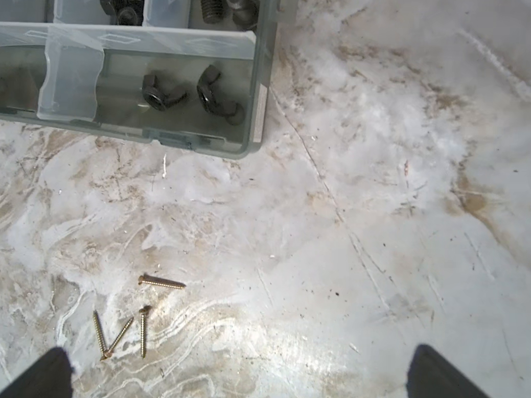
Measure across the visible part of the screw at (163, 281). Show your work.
Physical size: about 4.0 cm
Opposite edges: (138, 278), (185, 285)
Apparent size = sqrt((185 - 138)^2 + (285 - 278)^2) = 48 px
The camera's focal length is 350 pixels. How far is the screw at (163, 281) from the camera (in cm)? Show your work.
Distance from the camera = focal length * physical size / apparent size = 350 * 4.0 / 48 = 29.2 cm
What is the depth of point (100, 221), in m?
0.300
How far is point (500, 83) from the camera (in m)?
0.205
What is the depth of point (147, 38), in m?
0.234
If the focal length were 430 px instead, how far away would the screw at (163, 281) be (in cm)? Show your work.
Distance from the camera = focal length * physical size / apparent size = 430 * 4.0 / 48 = 35.8 cm
